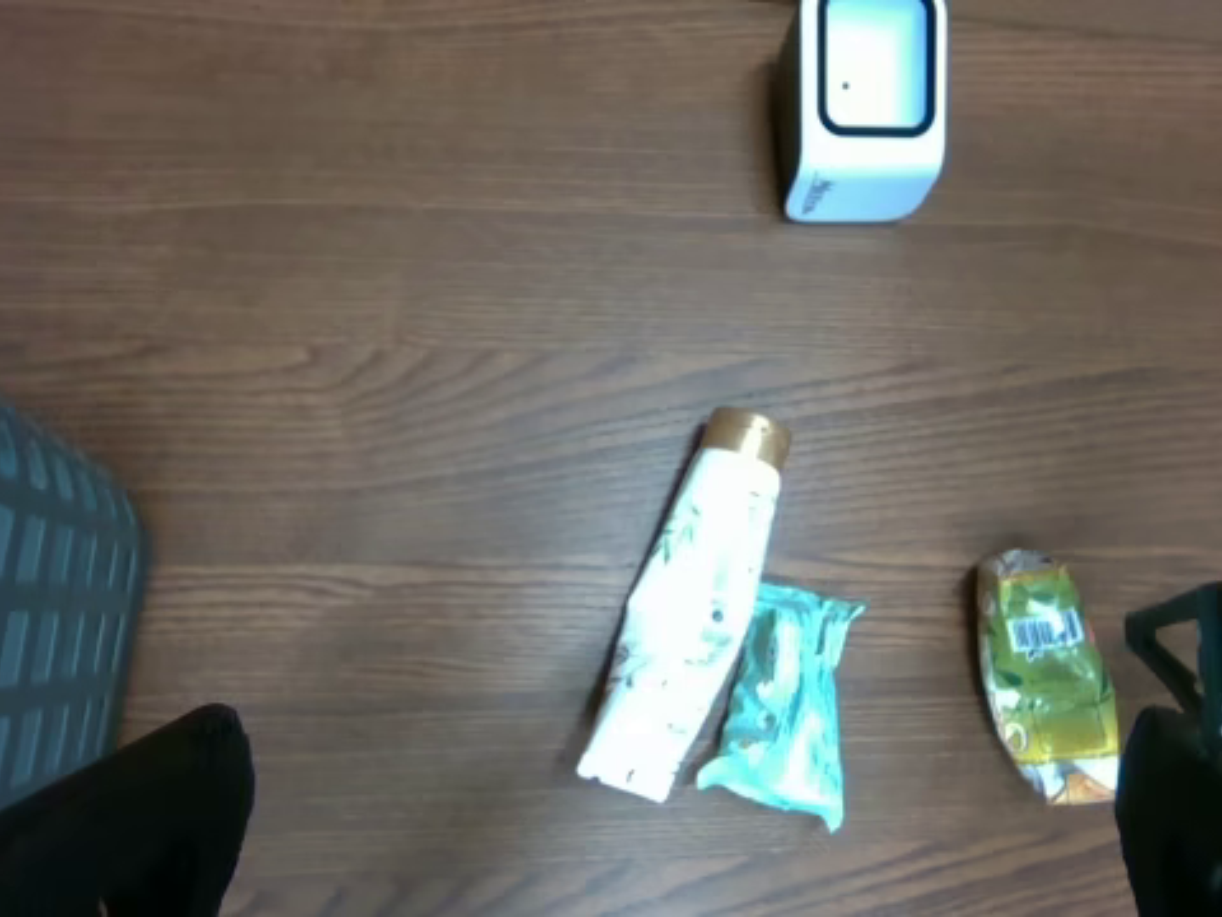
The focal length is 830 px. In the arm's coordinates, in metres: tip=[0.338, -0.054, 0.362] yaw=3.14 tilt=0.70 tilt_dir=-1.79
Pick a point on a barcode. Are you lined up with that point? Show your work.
Barcode: pixel (1055, 632)
Where the gripper would land if lowered straight down: (549, 670)
Error right in the image: about 0.263 m
Error up in the image: about 0.021 m
Image right, in the arm's axes = (cos(yaw), sin(yaw)) = (cos(3.14), sin(3.14)) = (-1.000, 0.002)
Image up, in the arm's axes = (-sin(yaw), cos(yaw)) = (-0.002, -1.000)
Move = error right * image right + error up * image up = 0.263 * (-1.000, 0.002) + 0.021 * (-0.002, -1.000) = (-0.263, -0.020) m
New position = tip + move = (0.338, -0.054) + (-0.263, -0.020) = (0.075, -0.074) m
Distance to move = sqrt((-0.263)^2 + (-0.020)^2) = 0.264 m
Lined up (within 0.02 m)? 0.264 >= 0.02, so no
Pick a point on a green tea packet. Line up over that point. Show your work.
Green tea packet: pixel (777, 765)
Where the gripper would land if lowered straight down: (549, 670)
Error right in the image: about 0.116 m
Error up in the image: about -0.046 m
Image right, in the arm's axes = (cos(yaw), sin(yaw)) = (cos(3.14), sin(3.14)) = (-1.000, 0.002)
Image up, in the arm's axes = (-sin(yaw), cos(yaw)) = (-0.002, -1.000)
Move = error right * image right + error up * image up = 0.116 * (-1.000, 0.002) + (-0.046) * (-0.002, -1.000) = (-0.116, 0.046) m
New position = tip + move = (0.338, -0.054) + (-0.116, 0.046) = (0.222, -0.008) m
Distance to move = sqrt((-0.116)^2 + 0.046^2) = 0.125 m
Lined up to begin with (within 0.02 m)? 0.125 >= 0.02, so no
